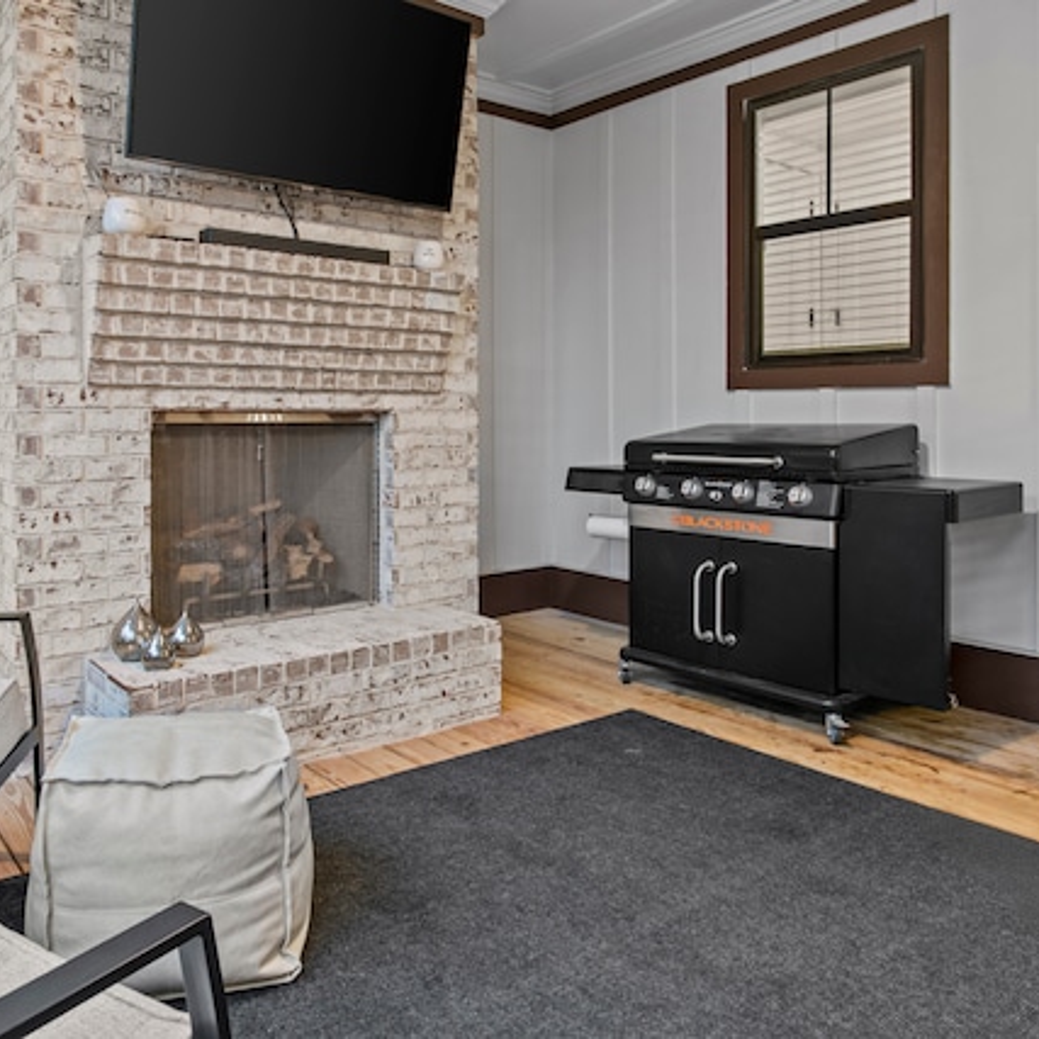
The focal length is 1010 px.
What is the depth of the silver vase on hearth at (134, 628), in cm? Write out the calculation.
Edge pixels: (151, 614), (114, 655)
Actual span ~ 16.9 cm
Span in the image = sqrt((151 - 114)**2 + (655 - 614)**2) = 55 px
Depth = focal length * actual span / span in the image = 1010 * 16.9 / 55 = 310.3 cm
